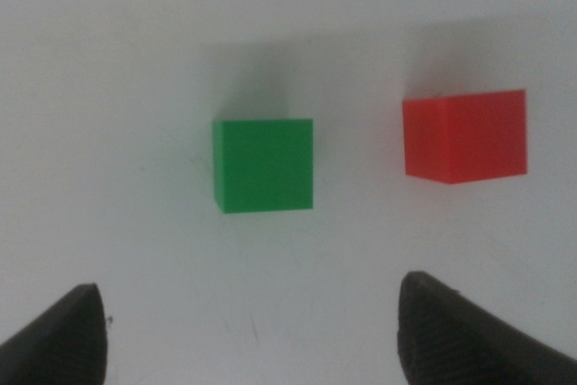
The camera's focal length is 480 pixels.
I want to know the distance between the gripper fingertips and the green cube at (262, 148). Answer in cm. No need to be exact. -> about 14 cm
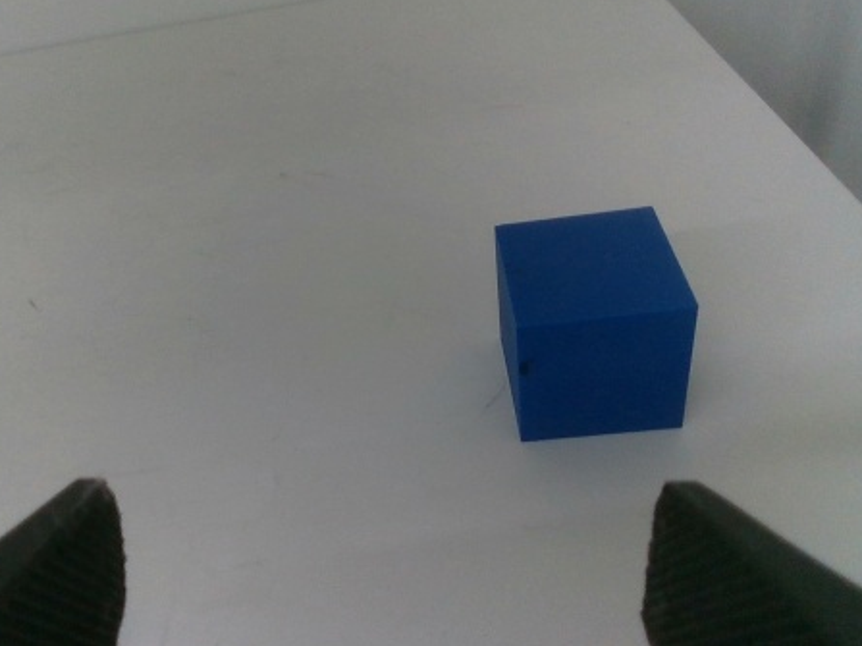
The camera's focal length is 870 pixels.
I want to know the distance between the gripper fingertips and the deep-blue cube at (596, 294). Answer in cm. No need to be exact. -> about 15 cm
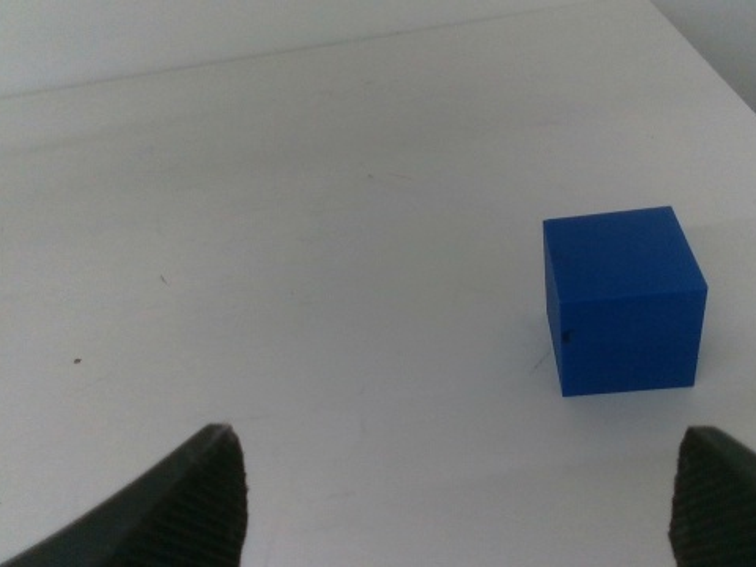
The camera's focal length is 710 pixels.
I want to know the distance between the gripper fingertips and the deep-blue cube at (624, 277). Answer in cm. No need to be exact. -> about 15 cm
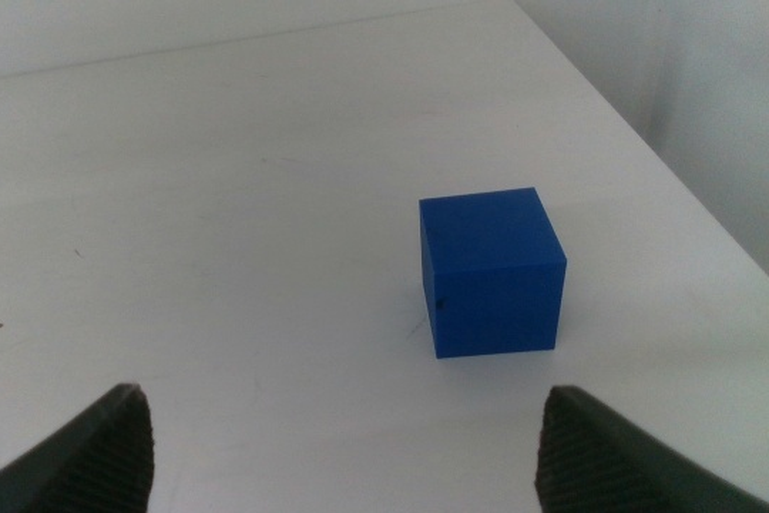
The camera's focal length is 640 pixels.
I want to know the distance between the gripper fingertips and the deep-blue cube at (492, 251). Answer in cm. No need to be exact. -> about 15 cm
